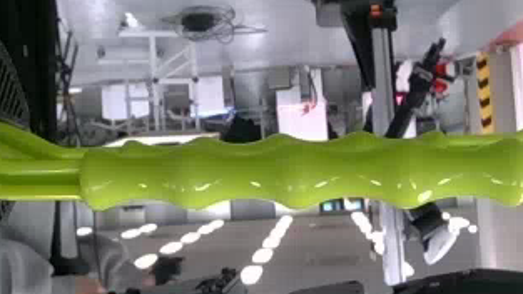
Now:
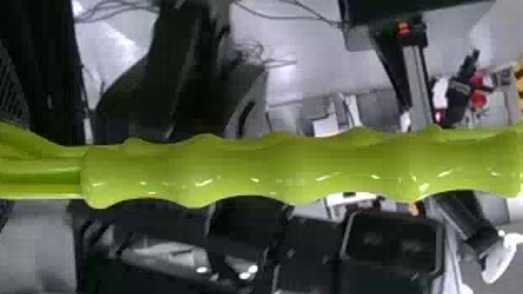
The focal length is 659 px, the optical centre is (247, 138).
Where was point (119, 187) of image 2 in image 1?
moved
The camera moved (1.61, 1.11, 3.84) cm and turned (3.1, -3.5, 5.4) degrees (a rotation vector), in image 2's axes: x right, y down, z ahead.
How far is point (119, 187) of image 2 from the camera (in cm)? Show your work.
Same point in image 1: it moved, so can't triangulate
Depth ~ 15.0 cm
